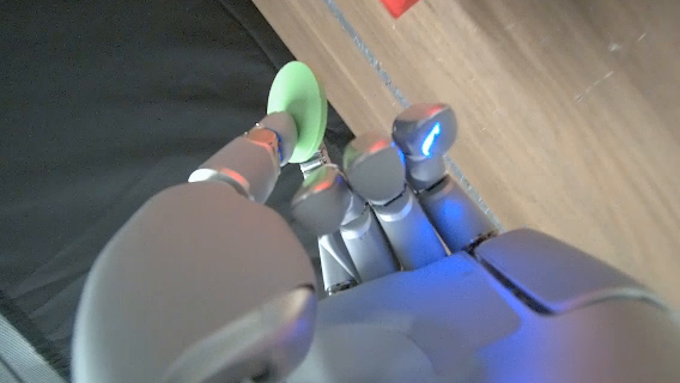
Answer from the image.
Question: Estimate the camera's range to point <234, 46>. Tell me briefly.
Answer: 65.8 cm or so.

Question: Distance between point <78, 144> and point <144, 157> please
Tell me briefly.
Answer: Roughly 14.0 cm.

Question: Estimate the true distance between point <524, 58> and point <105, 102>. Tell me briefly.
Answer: Around 80.5 cm, point to point.

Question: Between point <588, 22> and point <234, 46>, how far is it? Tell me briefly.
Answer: I'd say 67.5 cm.

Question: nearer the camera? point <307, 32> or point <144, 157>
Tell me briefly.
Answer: Looks like point <307, 32>.

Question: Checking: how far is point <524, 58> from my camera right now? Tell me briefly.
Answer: Looks like 20.2 cm.

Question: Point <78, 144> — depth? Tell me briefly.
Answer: I'd say 63.1 cm.

